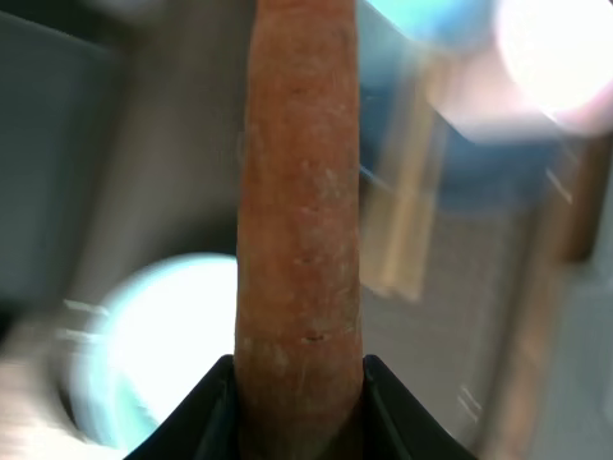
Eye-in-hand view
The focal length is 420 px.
What's the distance to the surface at [282, 137] from the camera position in centimetres? Roughly is fine.
8 cm
whether the surface at [588, 415] is farther from the viewer than the surface at [147, 392]
Reply YES or NO.
YES
How far into the scene is the surface at [542, 22], counting from the camera in centimetres? Roughly is fine.
21 cm
Give the depth of the surface at [461, 40] relative to the camera. In centimetres, please. Roughly is fine.
20 cm
